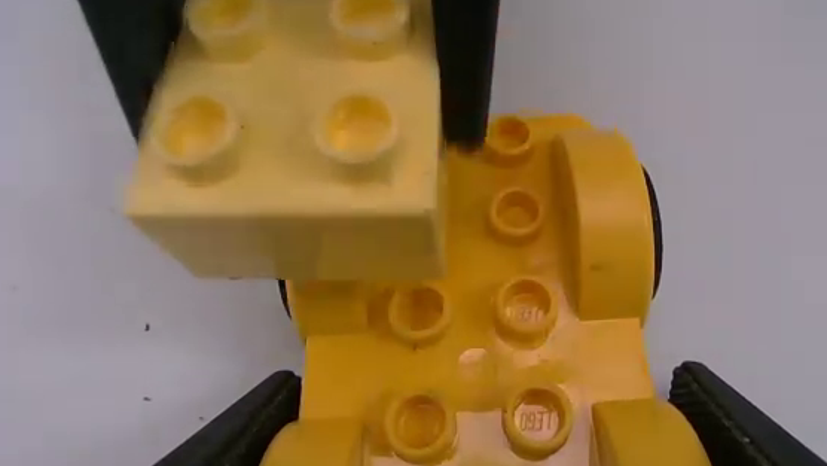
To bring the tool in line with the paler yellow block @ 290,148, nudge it left.
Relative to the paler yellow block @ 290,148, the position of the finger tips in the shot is lower.
